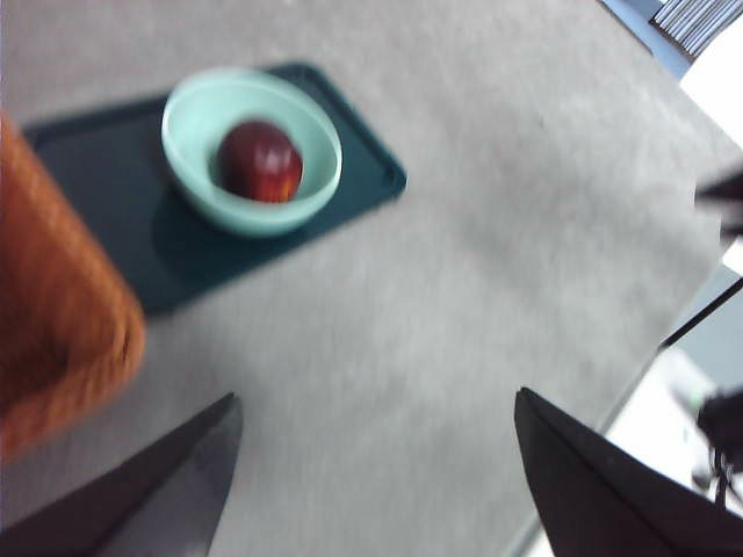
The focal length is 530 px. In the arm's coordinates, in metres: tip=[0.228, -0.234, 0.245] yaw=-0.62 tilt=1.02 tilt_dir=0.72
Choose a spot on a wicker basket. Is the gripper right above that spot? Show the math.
Wicker basket: pixel (71, 316)
Where the gripper would land: (247, 553)
Error right in the picture ≈ -0.115 m
Error up in the picture ≈ 0.102 m
Picture right, in the arm's axes = (cos(yaw), sin(yaw)) = (cos(-0.62), sin(-0.62)) = (0.814, -0.581)
Picture up, in the arm's axes = (-sin(yaw), cos(yaw)) = (0.581, 0.814)
Move = error right × picture right + error up × picture up = -0.115 × (0.814, -0.581) + 0.102 × (0.581, 0.814) = (-0.034, 0.150) m
New position = tip + move = (0.228, -0.234) + (-0.034, 0.150) = (0.194, -0.084) m
Distance to move = √((-0.034)² + 0.150²) = 0.154 m
Lined up (within 0.02 m)? 0.154 ≥ 0.02, so no
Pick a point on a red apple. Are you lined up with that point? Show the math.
Red apple: pixel (259, 159)
Where the gripper would land: (247, 553)
Error right in the picture ≈ -0.036 m, ignoring height (the point only appears right of the landing spot because of the viewpoint)
Error up in the picture ≈ 0.225 m
Picture right, in the arm's axes = (cos(yaw), sin(yaw)) = (cos(-0.62), sin(-0.62)) = (0.814, -0.581)
Picture up, in the arm's axes = (-sin(yaw), cos(yaw)) = (0.581, 0.814)
Move = error right × picture right + error up × picture up = -0.036 × (0.814, -0.581) + 0.225 × (0.581, 0.814) = (0.101, 0.204) m
New position = tip + move = (0.228, -0.234) + (0.101, 0.204) = (0.329, -0.030) m
Distance to move = √(0.101² + 0.204²) = 0.228 m
Lined up (within 0.02 m)? 0.228 ≥ 0.02, so no
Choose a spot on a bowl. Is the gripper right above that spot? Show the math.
Bowl: pixel (215, 99)
Where the gripper would land: (247, 553)
Error right in the picture ≈ -0.074 m
Error up in the picture ≈ 0.289 m
Picture right, in the arm's axes = (cos(yaw), sin(yaw)) = (cos(-0.62), sin(-0.62)) = (0.814, -0.581)
Picture up, in the arm's axes = (-sin(yaw), cos(yaw)) = (0.581, 0.814)
Move = error right × picture right + error up × picture up = -0.074 × (0.814, -0.581) + 0.289 × (0.581, 0.814) = (0.108, 0.278) m
New position = tip + move = (0.228, -0.234) + (0.108, 0.278) = (0.336, 0.044) m
Distance to move = √(0.108² + 0.278²) = 0.298 m
Lined up (within 0.02 m)? 0.298 ≥ 0.02, so no
